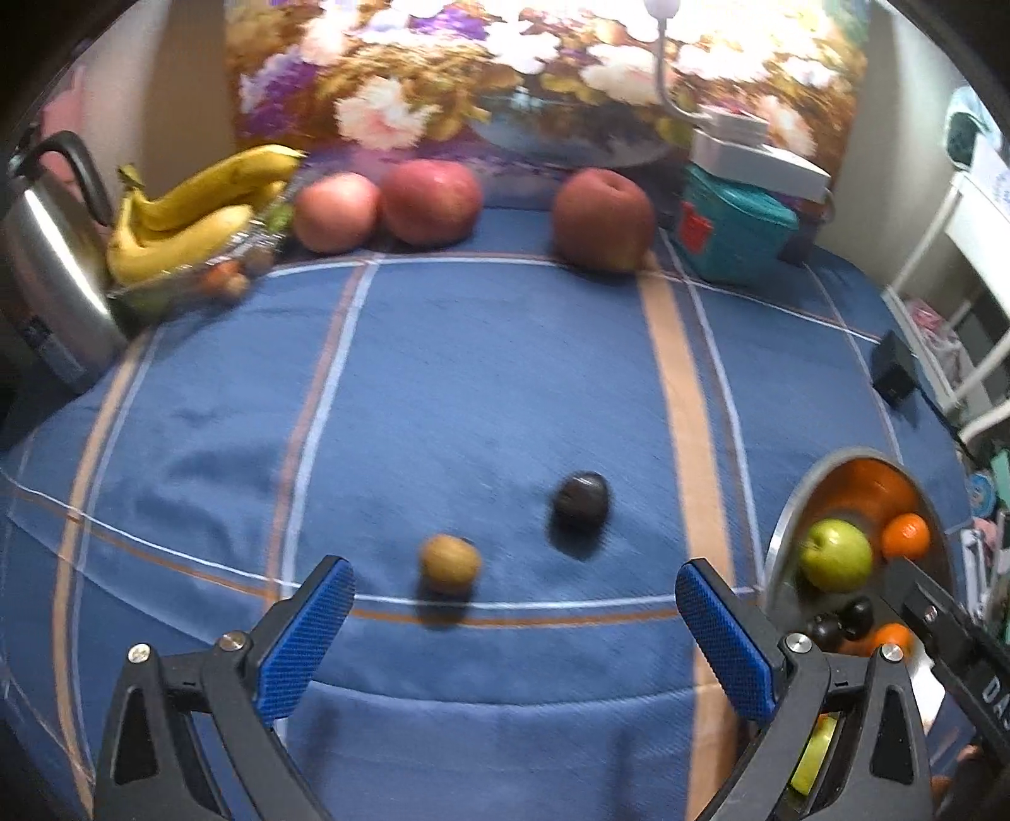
will need to grip the small dark plum-like fruit near (580,500), how wide is it
Answer in a sentence.
Answer: I'd put it at 25 mm.
narrower than 56 mm, the small round brown fruit near (450,563)? Yes or no?
Answer: yes
The small round brown fruit near (450,563) from the small dark plum-like fruit near (580,500), distance? Tell me briefly.
Answer: Just about 60 mm.
